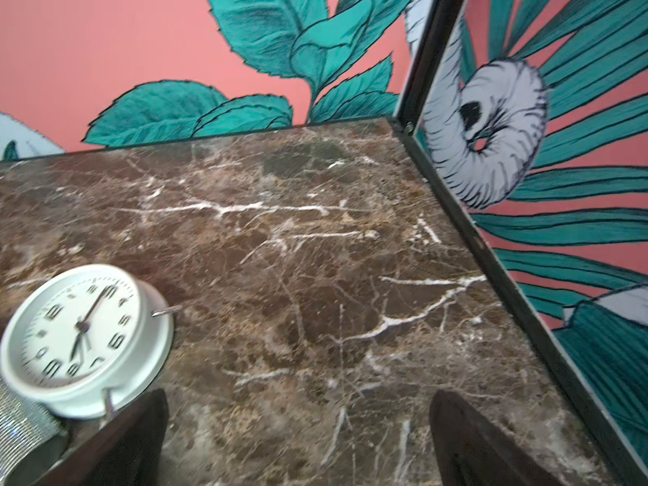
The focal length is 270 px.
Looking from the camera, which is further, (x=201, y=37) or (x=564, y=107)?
(x=201, y=37)

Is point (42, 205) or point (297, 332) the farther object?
point (42, 205)

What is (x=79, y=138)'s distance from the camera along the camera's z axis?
1.300 feet

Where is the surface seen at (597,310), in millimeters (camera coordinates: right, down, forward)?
(264, 62, 293)

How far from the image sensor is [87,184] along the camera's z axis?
0.34 meters

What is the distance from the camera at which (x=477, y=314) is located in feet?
0.96

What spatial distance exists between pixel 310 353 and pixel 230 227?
0.17 metres

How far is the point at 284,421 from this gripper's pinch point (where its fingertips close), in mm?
157

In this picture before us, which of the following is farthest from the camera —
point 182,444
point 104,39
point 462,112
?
point 462,112

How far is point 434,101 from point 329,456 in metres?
0.49

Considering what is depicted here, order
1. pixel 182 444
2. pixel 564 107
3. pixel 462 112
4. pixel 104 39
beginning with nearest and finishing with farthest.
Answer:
pixel 182 444 < pixel 564 107 < pixel 104 39 < pixel 462 112

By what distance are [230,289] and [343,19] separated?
380 millimetres

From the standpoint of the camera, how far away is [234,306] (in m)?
0.27

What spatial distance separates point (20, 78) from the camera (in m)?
0.33

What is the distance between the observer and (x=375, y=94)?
0.49 meters

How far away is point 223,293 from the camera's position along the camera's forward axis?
27.7 cm

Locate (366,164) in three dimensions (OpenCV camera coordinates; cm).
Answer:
(5.9, -10.7, 41.1)

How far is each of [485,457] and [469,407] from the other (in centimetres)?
1.5

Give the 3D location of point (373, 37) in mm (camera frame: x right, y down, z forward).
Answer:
(71, -287, 425)

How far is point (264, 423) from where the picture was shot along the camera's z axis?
0.22 metres

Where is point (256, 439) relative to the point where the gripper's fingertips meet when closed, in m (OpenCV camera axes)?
(-0.045, 0.096, 0.120)

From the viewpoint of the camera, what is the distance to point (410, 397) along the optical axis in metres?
0.24

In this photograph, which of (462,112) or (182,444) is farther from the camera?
(462,112)

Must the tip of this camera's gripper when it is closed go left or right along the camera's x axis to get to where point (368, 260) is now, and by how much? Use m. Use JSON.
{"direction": "right", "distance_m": 0.060}

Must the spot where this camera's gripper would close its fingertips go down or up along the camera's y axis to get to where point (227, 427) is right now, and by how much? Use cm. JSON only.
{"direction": "down", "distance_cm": 8.9}

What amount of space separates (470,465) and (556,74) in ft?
1.20

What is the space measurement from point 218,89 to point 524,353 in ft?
1.62
